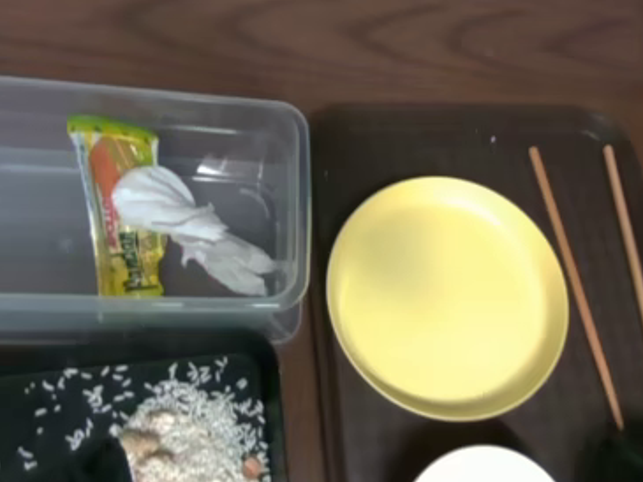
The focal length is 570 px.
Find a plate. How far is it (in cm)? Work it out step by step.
Position in the image: (444, 287)
Endpoints: (357, 209), (536, 388)
Size in the image = sqrt((536 - 357)^2 + (388 - 209)^2) = 253 px
Physical size: about 18.4 cm
Depth = focal length * physical size / size in the image = 570 * 18.4 / 253 = 41.5 cm
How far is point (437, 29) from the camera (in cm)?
52.2
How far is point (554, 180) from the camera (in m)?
0.489
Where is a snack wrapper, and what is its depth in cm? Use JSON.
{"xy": [115, 146], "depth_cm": 36.0}
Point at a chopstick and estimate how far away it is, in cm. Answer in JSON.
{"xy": [534, 153], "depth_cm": 49.1}
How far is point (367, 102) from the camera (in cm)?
47.8
